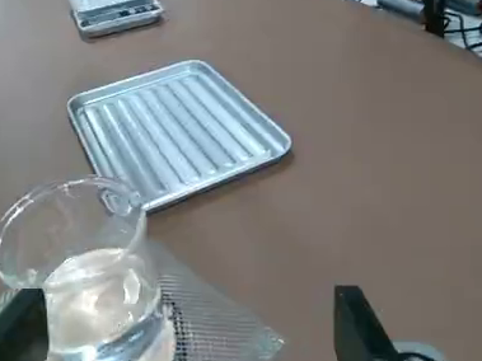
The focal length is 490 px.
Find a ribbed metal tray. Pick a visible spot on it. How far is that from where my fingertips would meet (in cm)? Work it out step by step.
Where the fingertips would meet: pixel (194, 290), depth: about 15.6 cm
Ribbed metal tray: pixel (173, 131), depth: about 57.4 cm
Forward = object depth - fingertip depth = 57.4 - 15.6 = 41.8 cm
Right of the fingertips: about -4.7 cm
Down from the fingertips: about -3.9 cm
Total distance = sqrt(forward^2 + right^2 + down^2) = sqrt(41.8^2 + (-4.7)^2 + (-3.9)^2) = 42.2 cm
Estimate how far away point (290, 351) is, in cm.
34.3
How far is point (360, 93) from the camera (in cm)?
61.4
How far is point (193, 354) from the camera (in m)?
0.35
